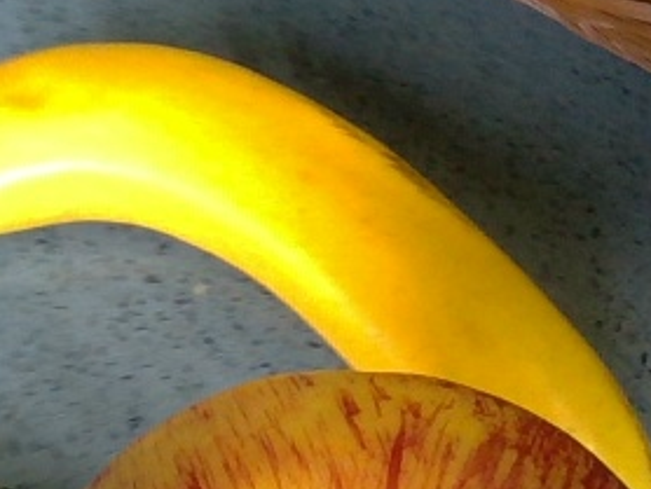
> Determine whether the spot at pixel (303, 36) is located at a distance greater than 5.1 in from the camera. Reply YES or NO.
YES
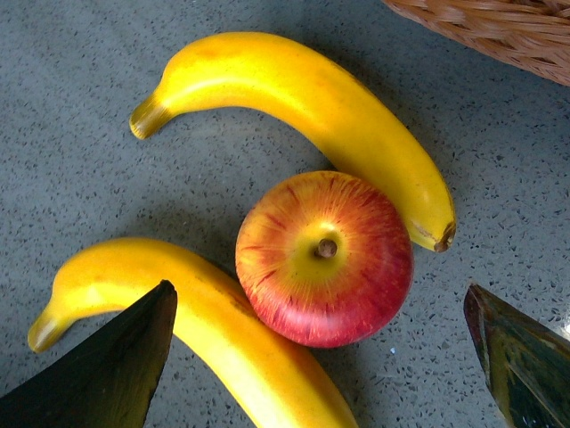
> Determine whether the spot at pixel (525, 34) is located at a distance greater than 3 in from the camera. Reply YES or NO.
YES
